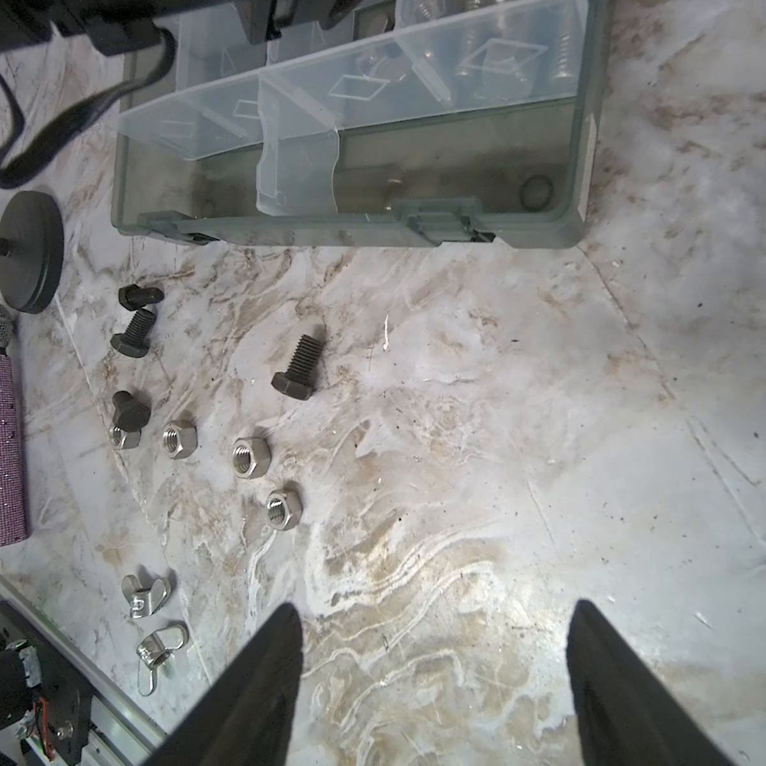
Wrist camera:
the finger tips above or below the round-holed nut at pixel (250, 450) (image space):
below
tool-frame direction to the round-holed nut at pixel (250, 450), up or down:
down
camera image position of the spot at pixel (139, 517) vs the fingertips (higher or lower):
higher
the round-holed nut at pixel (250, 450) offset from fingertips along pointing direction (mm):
159
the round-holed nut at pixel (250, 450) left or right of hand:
left
